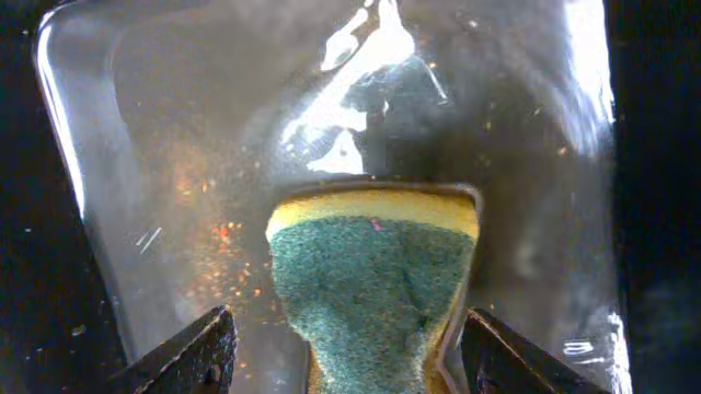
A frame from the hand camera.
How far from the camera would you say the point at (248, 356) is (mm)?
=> Depth: 128mm.
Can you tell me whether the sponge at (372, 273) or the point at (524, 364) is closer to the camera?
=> I'd say the point at (524, 364).
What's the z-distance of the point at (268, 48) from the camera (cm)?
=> 11.0cm from the camera.
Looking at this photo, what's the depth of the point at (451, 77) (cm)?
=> About 10.3cm from the camera.
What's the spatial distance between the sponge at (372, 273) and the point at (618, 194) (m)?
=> Best guess: 0.075m.
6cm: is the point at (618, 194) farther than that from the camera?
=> Yep
